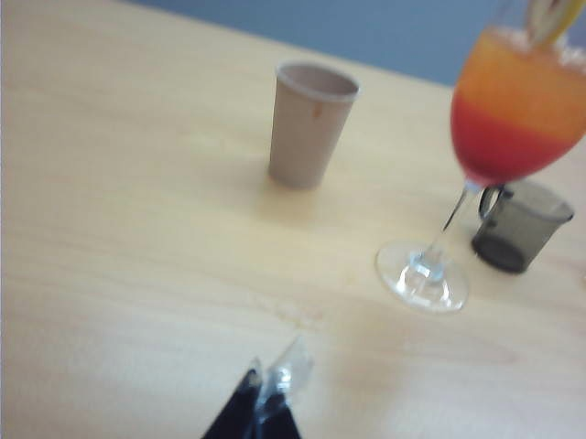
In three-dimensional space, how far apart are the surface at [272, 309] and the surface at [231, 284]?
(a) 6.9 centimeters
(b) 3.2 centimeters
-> b
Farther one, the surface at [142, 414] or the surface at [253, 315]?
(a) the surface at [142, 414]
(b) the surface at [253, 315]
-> b
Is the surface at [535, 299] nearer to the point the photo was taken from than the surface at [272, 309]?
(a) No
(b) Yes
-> a
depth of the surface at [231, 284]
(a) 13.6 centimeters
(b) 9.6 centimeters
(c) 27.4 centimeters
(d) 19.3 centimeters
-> c
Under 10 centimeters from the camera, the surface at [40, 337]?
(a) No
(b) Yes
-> a
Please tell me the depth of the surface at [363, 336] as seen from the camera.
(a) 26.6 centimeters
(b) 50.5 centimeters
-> a
